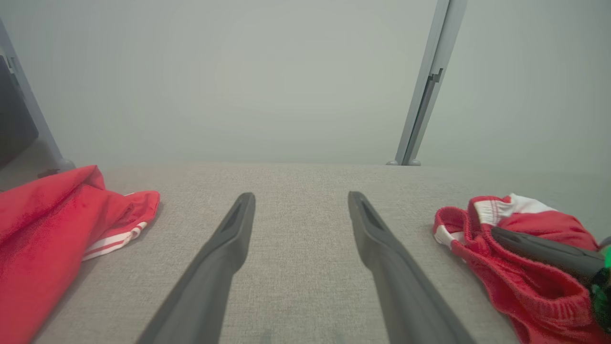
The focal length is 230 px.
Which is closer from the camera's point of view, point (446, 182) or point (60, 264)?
point (60, 264)

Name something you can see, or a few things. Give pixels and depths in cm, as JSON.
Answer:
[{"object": "metal post", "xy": [424, 95], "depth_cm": 63.5}]

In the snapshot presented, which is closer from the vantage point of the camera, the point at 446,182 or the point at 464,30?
the point at 446,182

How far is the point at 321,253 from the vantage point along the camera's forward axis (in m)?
0.221

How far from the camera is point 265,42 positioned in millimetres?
532

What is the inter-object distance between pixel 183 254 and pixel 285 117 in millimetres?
477

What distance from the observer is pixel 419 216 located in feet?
0.907

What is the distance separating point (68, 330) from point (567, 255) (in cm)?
37.3

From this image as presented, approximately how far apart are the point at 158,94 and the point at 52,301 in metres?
0.536

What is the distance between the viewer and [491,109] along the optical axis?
0.651 m

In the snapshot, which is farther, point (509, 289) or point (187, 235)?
point (187, 235)

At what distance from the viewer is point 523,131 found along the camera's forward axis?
27.06 inches

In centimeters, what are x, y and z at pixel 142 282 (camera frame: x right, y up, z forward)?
(-13.4, -8.3, 18.8)

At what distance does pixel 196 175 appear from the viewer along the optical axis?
1.145 feet

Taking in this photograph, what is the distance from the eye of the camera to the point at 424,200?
0.306 metres

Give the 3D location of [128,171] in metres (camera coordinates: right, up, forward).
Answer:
(-0.279, 0.015, 0.362)

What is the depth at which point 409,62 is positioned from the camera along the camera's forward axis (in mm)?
575

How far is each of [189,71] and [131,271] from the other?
1.644 ft
